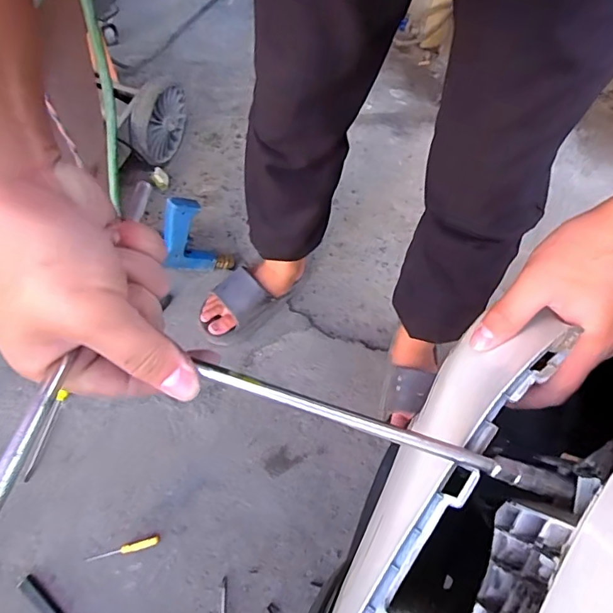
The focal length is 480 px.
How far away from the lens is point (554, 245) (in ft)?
0.99

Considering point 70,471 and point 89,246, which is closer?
point 89,246

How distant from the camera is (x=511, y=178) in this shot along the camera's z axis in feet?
1.77

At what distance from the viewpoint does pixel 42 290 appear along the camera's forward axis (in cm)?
18.5

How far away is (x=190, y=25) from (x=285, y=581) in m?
1.51

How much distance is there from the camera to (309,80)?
1.895 ft

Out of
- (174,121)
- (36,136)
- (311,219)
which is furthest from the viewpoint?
(174,121)

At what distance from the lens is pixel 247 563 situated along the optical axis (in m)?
0.79

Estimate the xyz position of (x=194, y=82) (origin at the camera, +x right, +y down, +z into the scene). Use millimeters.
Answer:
(-311, -619, 1317)

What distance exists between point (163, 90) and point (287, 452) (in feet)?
2.64

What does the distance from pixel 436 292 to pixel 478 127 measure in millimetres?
257

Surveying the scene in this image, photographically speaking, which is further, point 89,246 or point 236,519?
point 236,519

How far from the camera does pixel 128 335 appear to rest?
7.99 inches

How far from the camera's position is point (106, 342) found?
0.20 meters

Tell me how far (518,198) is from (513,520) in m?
0.41

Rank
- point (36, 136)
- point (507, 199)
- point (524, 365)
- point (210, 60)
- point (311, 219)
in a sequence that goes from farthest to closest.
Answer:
point (210, 60), point (311, 219), point (507, 199), point (524, 365), point (36, 136)

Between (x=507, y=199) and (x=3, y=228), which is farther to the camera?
(x=507, y=199)

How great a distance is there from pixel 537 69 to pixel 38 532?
98.4 cm

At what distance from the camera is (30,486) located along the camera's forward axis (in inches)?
33.33

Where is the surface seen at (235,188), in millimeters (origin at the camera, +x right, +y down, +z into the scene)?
(-173, -286, 1154)

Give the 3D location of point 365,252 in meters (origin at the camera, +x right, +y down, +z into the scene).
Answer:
(0.136, -0.126, 1.101)

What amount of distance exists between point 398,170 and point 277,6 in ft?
2.38

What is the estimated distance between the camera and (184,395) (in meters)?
0.23
